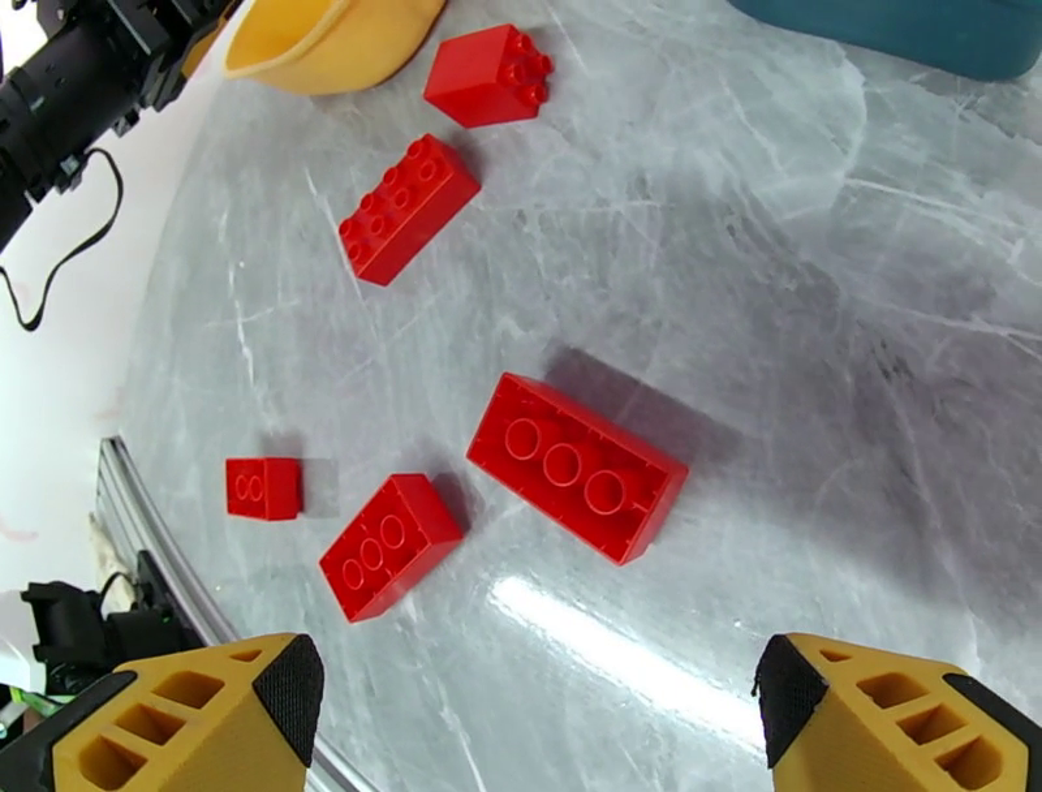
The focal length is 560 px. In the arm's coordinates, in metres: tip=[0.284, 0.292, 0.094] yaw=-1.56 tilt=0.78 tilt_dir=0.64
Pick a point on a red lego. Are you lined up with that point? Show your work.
Red lego: at (580, 468)
Spot straight below the gripper: (678, 584)
Error right in the image ≈ -0.024 m
Error up in the image ≈ 0.037 m
Image right, in the arm's axes = (cos(yaw), sin(yaw)) = (cos(-1.56), sin(-1.56)) = (0.011, -1.000)
Image up, in the arm's axes = (-sin(yaw), cos(yaw)) = (1.000, 0.011)
Move = error right · image right + error up · image up = -0.024 · (0.011, -1.000) + 0.037 · (1.000, 0.011) = (0.037, 0.024) m
Target = tip + move = (0.284, 0.292) + (0.037, 0.024) = (0.321, 0.316) m
Length of the move = √(0.037² + 0.024²) = 0.044 m
Lined up (within 0.02 m)? 0.044 ≥ 0.02, so no
